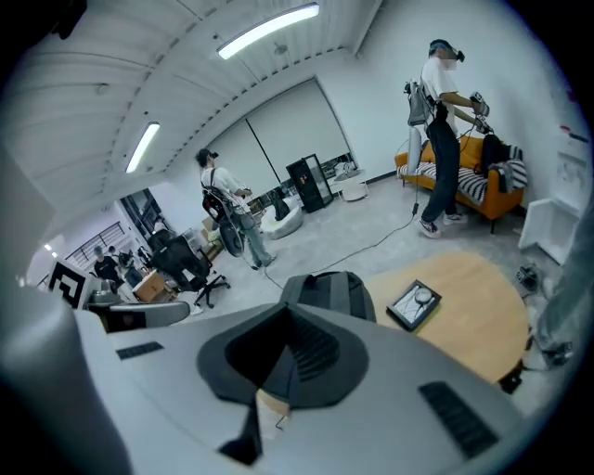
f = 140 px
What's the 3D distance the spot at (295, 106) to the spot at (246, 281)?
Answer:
3.39 metres
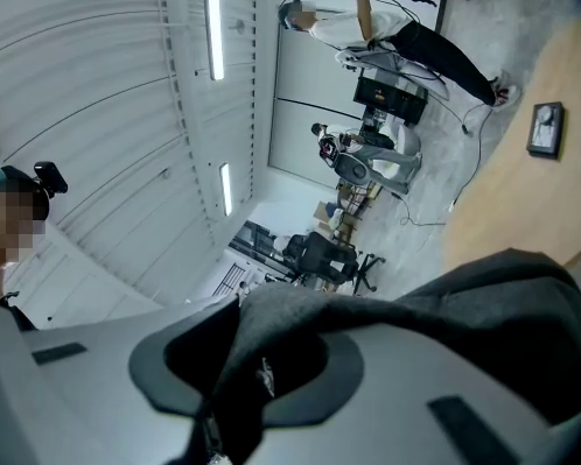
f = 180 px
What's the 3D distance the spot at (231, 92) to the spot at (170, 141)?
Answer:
1.39 metres
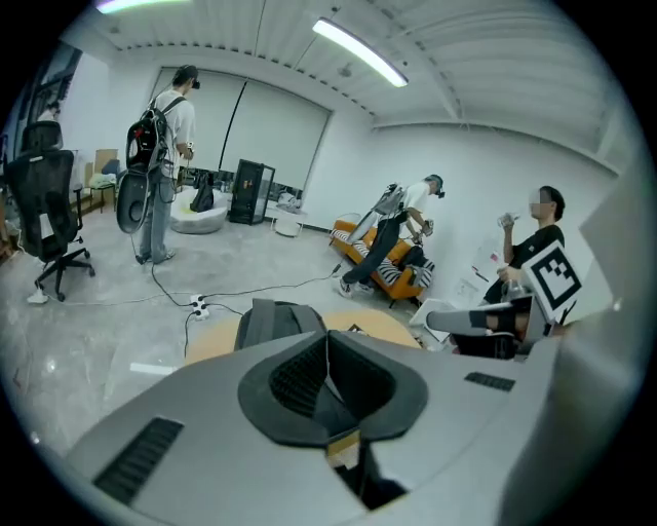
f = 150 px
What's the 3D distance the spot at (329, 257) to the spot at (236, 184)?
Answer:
1.87 metres
